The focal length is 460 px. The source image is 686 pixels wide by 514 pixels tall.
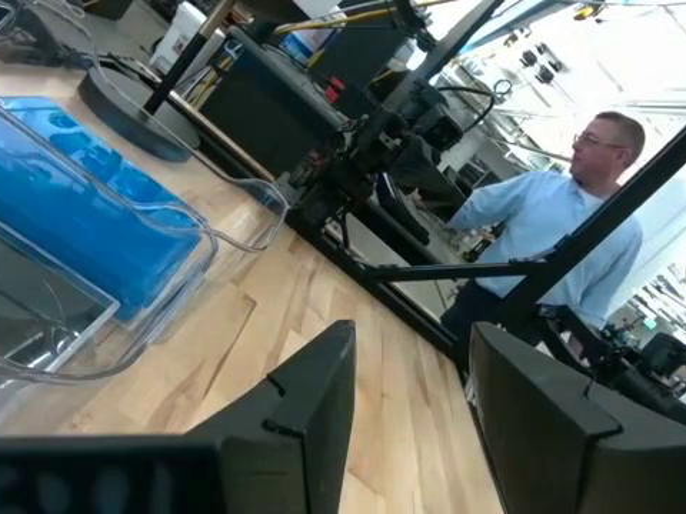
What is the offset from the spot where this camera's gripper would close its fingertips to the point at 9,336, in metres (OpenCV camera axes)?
(-0.195, 0.022, 0.149)

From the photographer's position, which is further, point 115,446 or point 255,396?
point 255,396

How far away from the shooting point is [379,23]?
3.961 feet

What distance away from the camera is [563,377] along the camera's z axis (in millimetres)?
74

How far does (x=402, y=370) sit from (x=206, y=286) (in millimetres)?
286

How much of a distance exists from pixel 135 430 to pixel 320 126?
867 mm

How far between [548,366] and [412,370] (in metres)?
0.563

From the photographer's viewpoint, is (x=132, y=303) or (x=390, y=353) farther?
(x=390, y=353)

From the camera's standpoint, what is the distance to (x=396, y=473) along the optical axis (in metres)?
0.410

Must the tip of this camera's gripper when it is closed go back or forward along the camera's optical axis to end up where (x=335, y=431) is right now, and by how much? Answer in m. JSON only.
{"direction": "back", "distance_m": 0.029}

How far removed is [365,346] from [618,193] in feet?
1.323

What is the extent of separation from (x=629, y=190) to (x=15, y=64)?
0.738 metres

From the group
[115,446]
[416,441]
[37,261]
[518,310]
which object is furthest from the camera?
[518,310]

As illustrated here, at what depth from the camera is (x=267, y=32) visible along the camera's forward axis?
1.016 m

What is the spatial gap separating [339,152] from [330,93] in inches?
28.15

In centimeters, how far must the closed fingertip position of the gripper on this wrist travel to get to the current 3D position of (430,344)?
68.6

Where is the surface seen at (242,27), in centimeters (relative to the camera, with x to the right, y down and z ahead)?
(-20.9, -48.0, 98.5)

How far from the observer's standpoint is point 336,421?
0.263 feet

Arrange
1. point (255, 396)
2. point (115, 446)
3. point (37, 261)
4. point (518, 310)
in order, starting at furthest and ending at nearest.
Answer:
point (518, 310) → point (37, 261) → point (255, 396) → point (115, 446)

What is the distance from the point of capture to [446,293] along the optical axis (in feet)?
2.798

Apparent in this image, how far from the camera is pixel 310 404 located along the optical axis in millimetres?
66

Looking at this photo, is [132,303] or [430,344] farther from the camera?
[430,344]

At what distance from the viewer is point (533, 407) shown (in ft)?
0.235

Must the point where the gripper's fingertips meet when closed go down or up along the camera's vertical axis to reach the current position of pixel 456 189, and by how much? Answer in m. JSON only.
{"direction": "up", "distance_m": 0.110}

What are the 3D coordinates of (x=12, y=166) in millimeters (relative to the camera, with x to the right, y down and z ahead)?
(-208, -57, 304)

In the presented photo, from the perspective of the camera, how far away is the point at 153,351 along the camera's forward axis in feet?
1.069

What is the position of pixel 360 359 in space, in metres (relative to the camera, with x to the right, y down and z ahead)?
(0.022, 0.120, 0.540)
